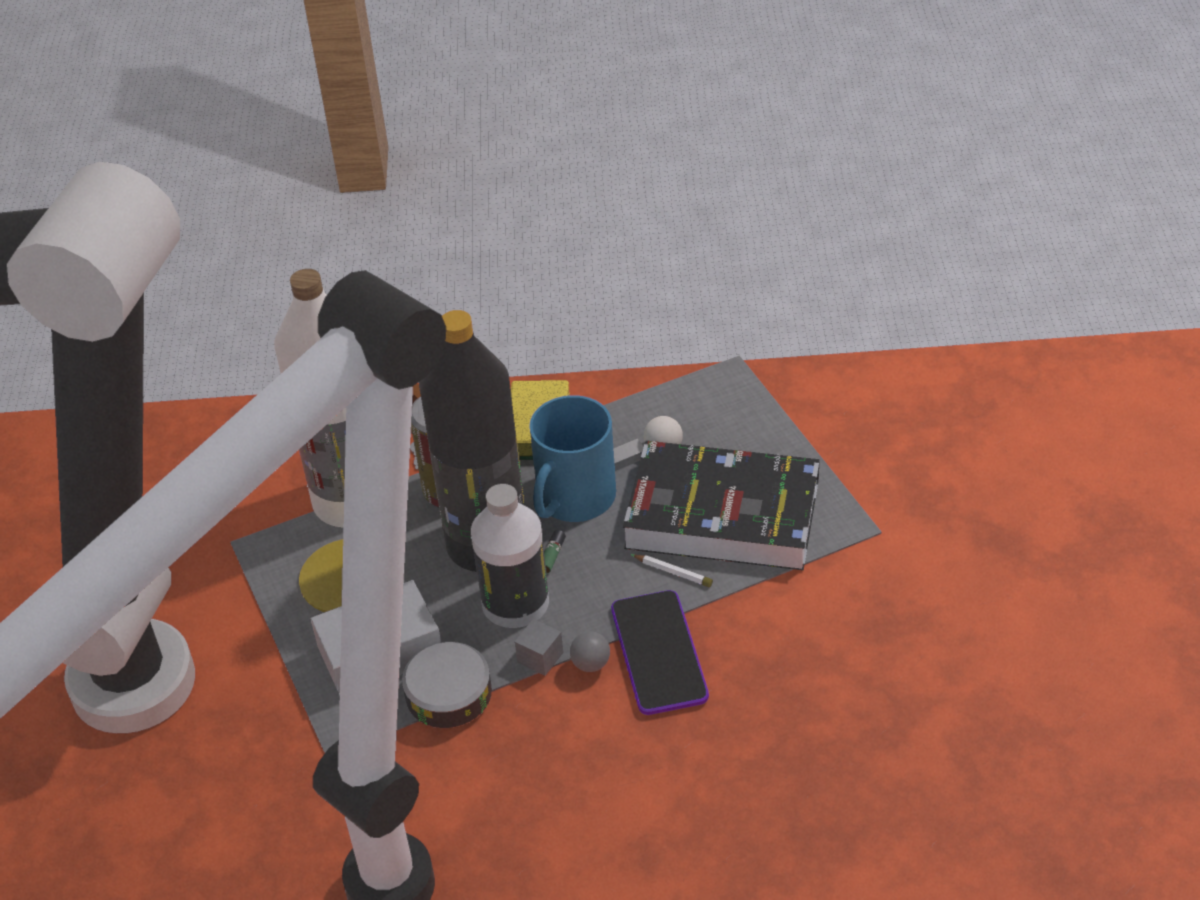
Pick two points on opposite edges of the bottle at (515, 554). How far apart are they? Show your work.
True size ≈ 6.8 cm
Edge pixels: (475, 560), (543, 551)
Size in pixels = √((543 - 475)² + (560 - 551)²) = 69 px
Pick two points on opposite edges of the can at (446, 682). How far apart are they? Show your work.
True size ≈ 8.7 cm
Edge pixels: (438, 643), (455, 726)
Size in pixels = √((455 - 438)² + (726 - 643)²) = 85 px
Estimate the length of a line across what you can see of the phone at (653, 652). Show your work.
True size ≈ 7.0 cm
Edge pixels: (625, 661), (692, 642)
Size in pixels = √((692 - 625)² + (661 - 642)²) = 70 px
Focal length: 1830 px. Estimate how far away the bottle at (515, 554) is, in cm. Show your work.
Depth = focal length × true size / size in pixels = 1830 × 6.8 / 69 = 180.3 cm
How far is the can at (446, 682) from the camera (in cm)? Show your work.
Depth = focal length × true size / size in pixels = 1830 × 8.7 / 85 = 187.3 cm
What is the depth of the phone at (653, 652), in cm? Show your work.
Depth = focal length × true size / size in pixels = 1830 × 7.0 / 70 = 183.0 cm
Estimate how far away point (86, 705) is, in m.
1.77
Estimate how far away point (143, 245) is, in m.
1.38
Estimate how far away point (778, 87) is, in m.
3.90
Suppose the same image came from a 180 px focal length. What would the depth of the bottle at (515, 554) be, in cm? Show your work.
Depth = focal length × true size / size in pixels = 180 × 6.8 / 69 = 17.7 cm
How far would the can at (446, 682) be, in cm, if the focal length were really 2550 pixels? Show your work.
Depth = focal length × true size / size in pixels = 2550 × 8.7 / 85 = 261.0 cm
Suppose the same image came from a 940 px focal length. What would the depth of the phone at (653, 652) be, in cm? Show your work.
Depth = focal length × true size / size in pixels = 940 × 7.0 / 70 = 94.0 cm
